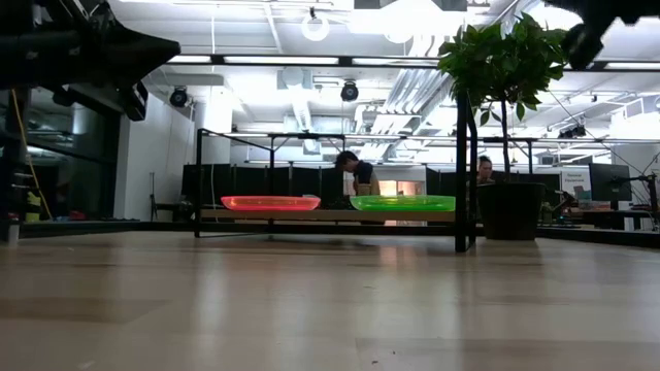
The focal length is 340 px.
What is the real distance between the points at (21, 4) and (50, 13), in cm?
11.2
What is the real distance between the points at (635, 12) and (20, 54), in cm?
67.1
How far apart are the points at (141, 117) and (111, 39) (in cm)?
10.7
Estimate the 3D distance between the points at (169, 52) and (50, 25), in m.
0.13
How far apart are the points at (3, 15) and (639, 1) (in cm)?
69.1
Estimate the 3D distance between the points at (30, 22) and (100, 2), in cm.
7.8
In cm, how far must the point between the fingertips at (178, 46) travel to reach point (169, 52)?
1.3
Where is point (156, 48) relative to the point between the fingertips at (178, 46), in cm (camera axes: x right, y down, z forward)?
-1.8, 0.9, -1.7
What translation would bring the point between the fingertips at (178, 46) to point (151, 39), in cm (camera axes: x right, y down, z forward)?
-2.6, -0.3, -1.3
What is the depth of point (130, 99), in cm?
45.2
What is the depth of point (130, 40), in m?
0.38
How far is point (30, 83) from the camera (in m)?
0.38
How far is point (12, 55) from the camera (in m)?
0.36
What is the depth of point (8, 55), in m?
0.36
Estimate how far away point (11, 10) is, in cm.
36.7
